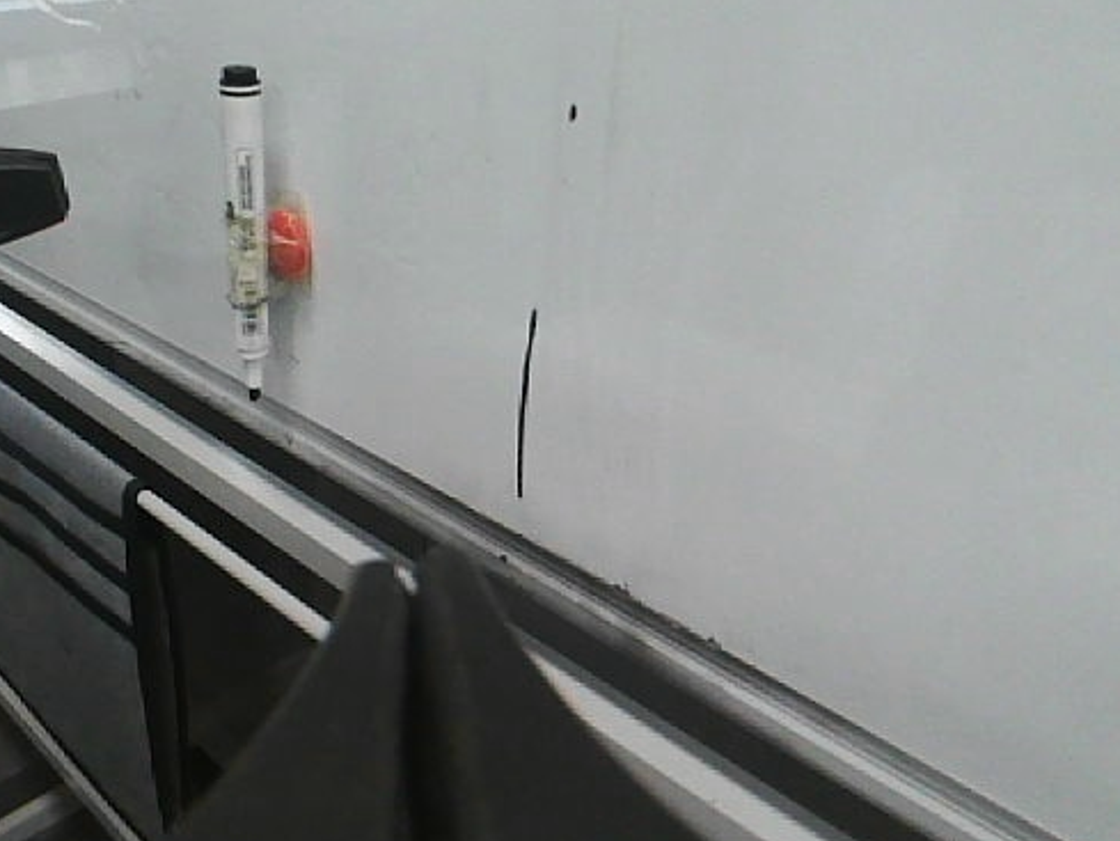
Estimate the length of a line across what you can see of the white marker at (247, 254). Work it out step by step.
Actual size ≈ 13.5 cm
Edges: (240, 66), (254, 398)
Size in pixels = √((254 - 240)² + (398 - 66)²) = 332 px
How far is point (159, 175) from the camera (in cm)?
50.7
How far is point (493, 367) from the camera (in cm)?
37.5
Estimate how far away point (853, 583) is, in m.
0.294
